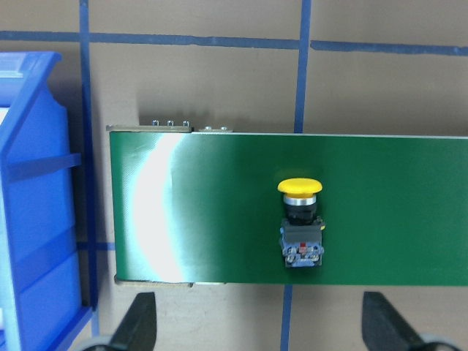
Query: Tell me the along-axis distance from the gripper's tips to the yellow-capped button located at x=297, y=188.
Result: About 158mm.
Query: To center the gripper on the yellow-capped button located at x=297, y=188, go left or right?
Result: I'd say right.
